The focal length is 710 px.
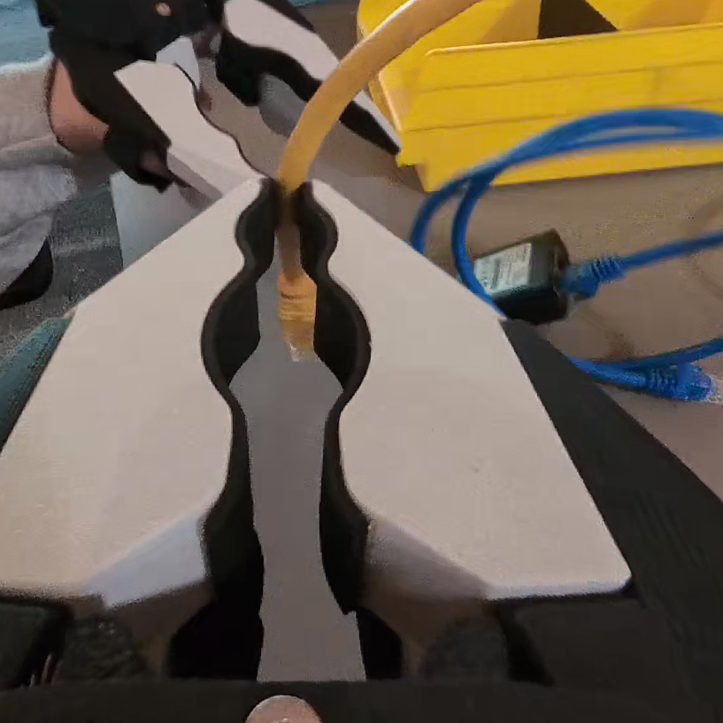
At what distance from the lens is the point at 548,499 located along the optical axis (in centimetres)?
7.7

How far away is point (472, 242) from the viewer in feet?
1.391

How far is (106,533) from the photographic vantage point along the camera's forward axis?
7.0 cm

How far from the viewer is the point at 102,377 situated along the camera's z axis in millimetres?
85

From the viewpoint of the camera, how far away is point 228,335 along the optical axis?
0.325ft
